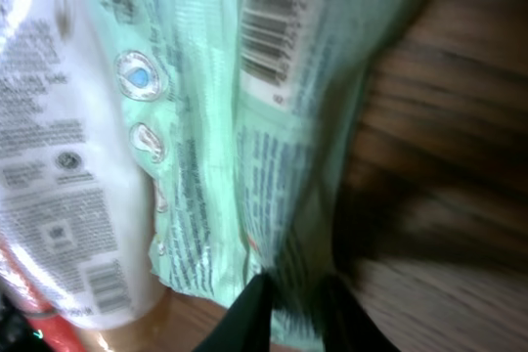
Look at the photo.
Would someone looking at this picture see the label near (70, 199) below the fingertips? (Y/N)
N
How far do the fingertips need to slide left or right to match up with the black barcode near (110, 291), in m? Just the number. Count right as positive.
-0.084
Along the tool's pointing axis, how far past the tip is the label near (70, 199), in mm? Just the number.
33
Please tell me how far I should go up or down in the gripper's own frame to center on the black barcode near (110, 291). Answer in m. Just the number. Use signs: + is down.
0.035
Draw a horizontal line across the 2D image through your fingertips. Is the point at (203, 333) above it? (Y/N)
N
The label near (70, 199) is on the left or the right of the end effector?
left
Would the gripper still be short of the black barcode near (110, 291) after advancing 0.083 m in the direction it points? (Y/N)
N
